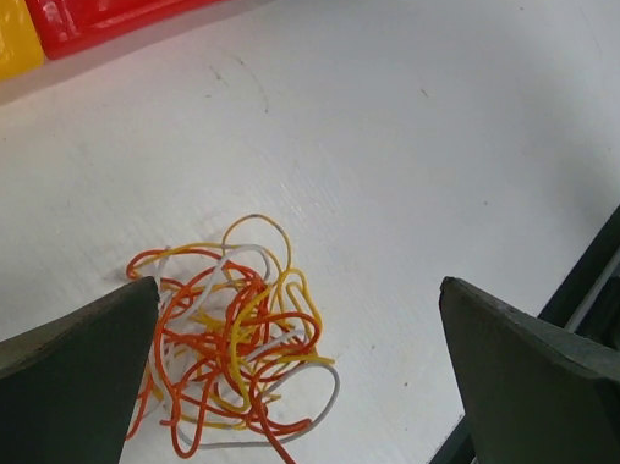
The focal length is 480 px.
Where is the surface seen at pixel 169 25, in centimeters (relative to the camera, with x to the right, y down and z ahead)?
(-6.9, -10.1, 23.3)

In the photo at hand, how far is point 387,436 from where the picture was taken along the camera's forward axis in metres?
0.245

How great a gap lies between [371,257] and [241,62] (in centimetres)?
12.4

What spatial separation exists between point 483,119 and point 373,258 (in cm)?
14.7

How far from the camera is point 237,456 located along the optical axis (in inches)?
8.10

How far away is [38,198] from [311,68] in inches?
6.20

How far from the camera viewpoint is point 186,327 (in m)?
0.206

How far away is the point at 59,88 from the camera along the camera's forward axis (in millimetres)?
201

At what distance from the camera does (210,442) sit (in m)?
0.201

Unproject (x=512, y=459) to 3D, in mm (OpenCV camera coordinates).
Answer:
(42, 47, 99)

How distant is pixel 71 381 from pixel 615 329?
1.232ft

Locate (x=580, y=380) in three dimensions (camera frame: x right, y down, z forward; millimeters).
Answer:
(42, 23, 75)

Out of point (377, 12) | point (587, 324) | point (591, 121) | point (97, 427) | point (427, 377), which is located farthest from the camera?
point (591, 121)

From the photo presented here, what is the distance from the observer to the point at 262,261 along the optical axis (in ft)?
0.758

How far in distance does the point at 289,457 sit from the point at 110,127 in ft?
0.551

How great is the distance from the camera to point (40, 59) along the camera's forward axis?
17.1 cm

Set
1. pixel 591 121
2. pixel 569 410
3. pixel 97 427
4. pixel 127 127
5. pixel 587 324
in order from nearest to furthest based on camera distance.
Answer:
pixel 569 410 < pixel 97 427 < pixel 127 127 < pixel 587 324 < pixel 591 121

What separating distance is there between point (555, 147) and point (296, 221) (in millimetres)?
245

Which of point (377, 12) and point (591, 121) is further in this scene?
point (591, 121)

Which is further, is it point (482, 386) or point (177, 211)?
point (177, 211)

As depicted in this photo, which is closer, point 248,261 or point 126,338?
point 126,338

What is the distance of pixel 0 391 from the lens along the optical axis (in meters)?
0.072

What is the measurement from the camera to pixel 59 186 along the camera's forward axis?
0.634ft
